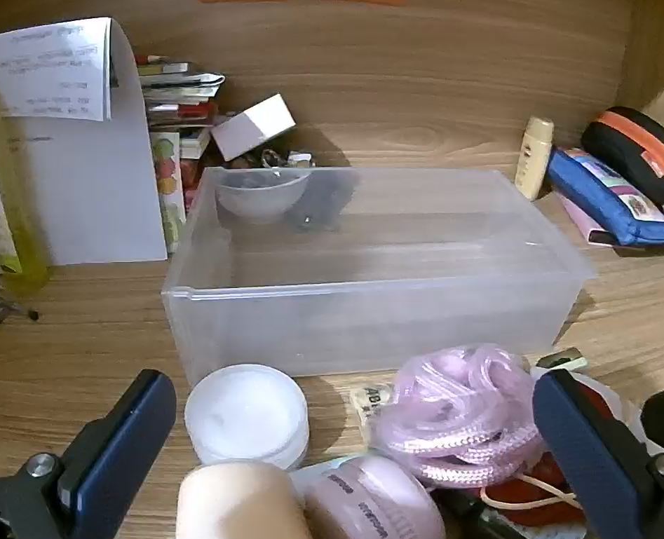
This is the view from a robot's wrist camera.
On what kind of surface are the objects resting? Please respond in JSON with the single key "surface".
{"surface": "light brown wood-grain surface"}
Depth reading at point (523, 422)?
approx. 158 mm
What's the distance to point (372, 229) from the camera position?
approx. 391 mm
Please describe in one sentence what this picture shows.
The picture shows an empty translucent plastic container between two dark gripper fingers, with a coiled lilac cord, several cosmetic-style containers, pouches and a stack of papers around it.
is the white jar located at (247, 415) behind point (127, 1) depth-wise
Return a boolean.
false
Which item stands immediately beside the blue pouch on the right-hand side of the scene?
A small cream-coloured bottle
